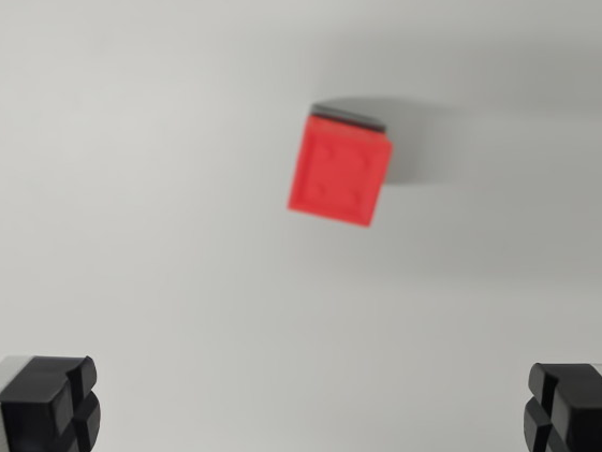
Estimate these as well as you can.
- the red cube at (340,173) z distance from camera: 334 millimeters.
- estimated depth of pixel (523,314): 468 millimeters.
- direct distance pixel (492,379)–the red cube at (340,173): 272 millimeters.
- pixel (28,312) camera depth: 473 millimeters.
- pixel (43,79) depth: 422 millimeters.
- measured depth of pixel (128,198): 445 millimeters.
- depth of pixel (492,379): 485 millimeters.
